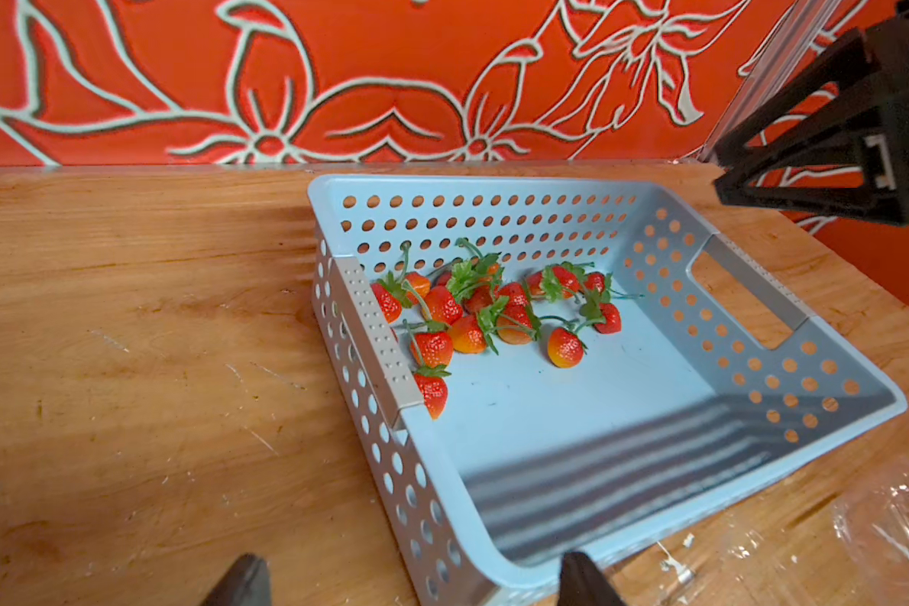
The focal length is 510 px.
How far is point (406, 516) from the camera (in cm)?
21.6
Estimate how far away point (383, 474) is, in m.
0.24
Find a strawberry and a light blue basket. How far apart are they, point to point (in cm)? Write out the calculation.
Strawberry: at (432, 375), depth ≈ 29.6 cm
Light blue basket: at (590, 458), depth ≈ 29.9 cm
Offset across the image ≈ 10.3 cm
Depth offset = 29.9 - 29.6 = 0.3 cm
Straight-line distance = √(offset across the image² + depth offset²) = √(10.3² + 0.3²) = 10.3 cm
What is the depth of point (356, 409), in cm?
26.2
